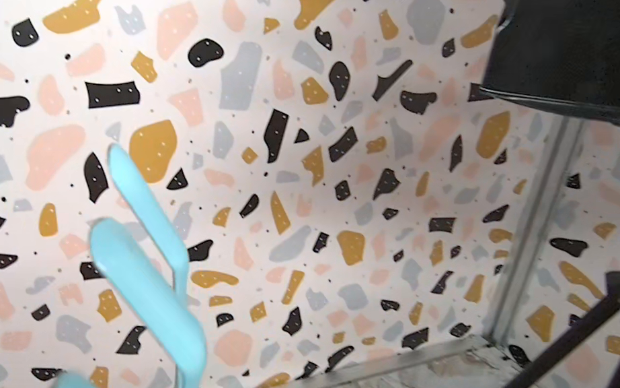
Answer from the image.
(1) What's the distance from my viewpoint to the spot at pixel column 162, row 54, in mm? Format: JSON
Solution: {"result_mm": 411}
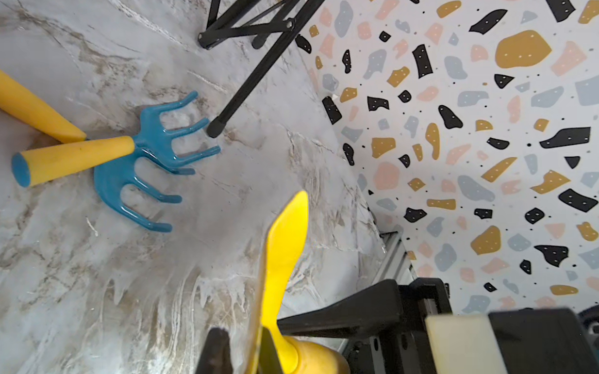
(2) What's the distance from my viewpoint to the spot at pixel column 476, row 329, in mm? Format: JSON
Solution: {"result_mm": 137}
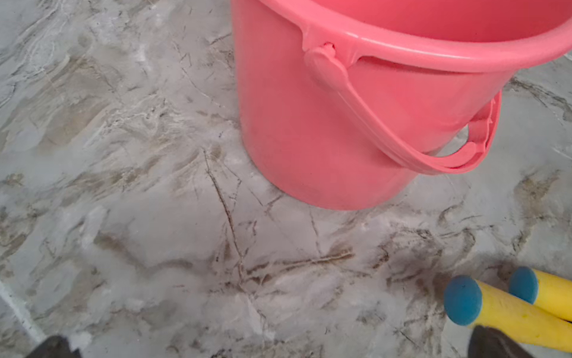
(3) What's the distance from my viewpoint to the spot at pixel column 34, row 282, in mm? Format: JSON
Solution: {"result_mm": 261}
